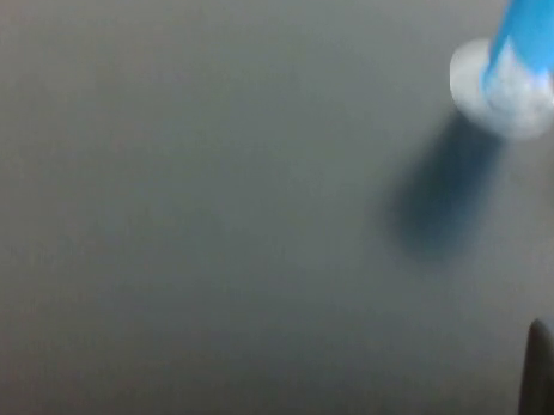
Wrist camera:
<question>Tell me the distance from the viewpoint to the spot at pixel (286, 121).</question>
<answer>The depth is 31.6 centimetres.</answer>
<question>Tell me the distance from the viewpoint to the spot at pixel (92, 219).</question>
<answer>The depth is 27.1 centimetres.</answer>
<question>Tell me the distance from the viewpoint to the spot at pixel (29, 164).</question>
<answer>The depth is 28.2 centimetres.</answer>
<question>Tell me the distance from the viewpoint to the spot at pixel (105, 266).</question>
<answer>The depth is 26.0 centimetres.</answer>
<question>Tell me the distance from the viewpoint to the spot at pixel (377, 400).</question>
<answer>The depth is 24.6 centimetres.</answer>
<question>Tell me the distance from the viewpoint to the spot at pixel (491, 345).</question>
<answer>The depth is 26.4 centimetres.</answer>
